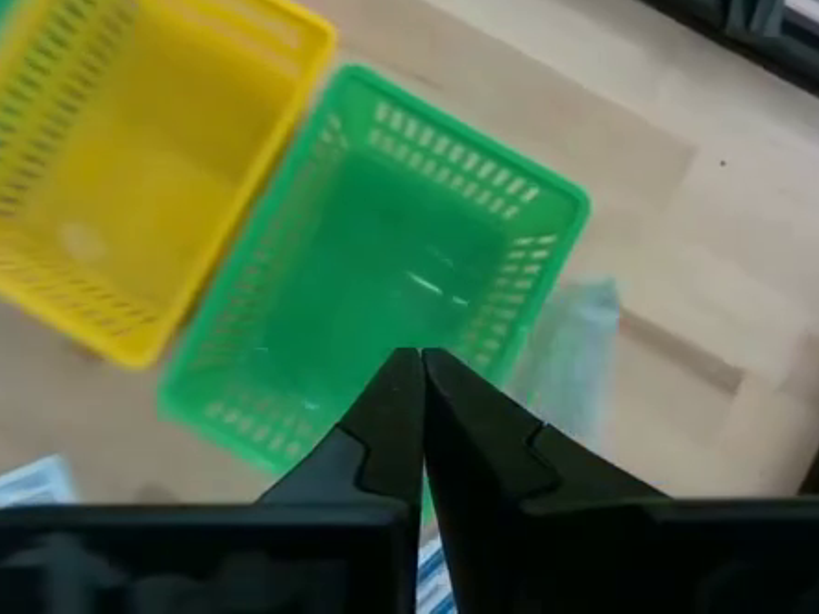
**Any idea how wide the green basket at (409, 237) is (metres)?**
around 0.119 metres

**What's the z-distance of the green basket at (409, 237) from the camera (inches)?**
around 11.4 inches

